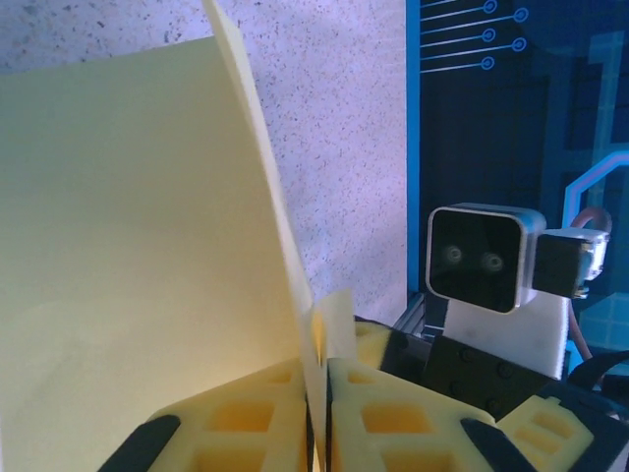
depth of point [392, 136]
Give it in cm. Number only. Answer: 49.0
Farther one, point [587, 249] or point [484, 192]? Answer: point [484, 192]
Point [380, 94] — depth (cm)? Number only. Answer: 44.7
